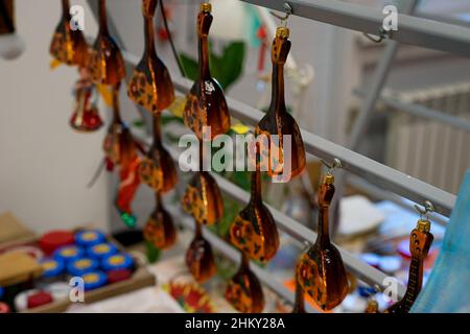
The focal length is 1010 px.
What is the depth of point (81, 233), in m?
1.362
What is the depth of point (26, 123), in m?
1.496
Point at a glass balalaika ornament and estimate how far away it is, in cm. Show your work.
Pixel: (280, 121)
Opposite edges: (278, 27), (283, 180)
Apparent size = √((283 − 278)² + (180 − 27)²) = 153 px
Physical size ≈ 12.6 cm
Distance = focal length × physical size ÷ apparent size = 1010 × 12.6 ÷ 153 = 83.2 cm
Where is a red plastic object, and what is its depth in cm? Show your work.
Pixel: (55, 240)
Opposite edges: (40, 245), (72, 235)
Apparent size = √((72 − 40)² + (245 − 235)²) = 34 px
Physical size ≈ 4.5 cm
Distance = focal length × physical size ÷ apparent size = 1010 × 4.5 ÷ 34 = 133.7 cm
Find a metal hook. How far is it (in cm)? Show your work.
Pixel: (380, 36)
Opposite edges: (365, 36), (392, 32)
Apparent size = √((392 − 365)² + (36 − 32)²) = 27 px
Physical size ≈ 2.1 cm
Distance = focal length × physical size ÷ apparent size = 1010 × 2.1 ÷ 27 = 78.6 cm
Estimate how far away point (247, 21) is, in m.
1.231
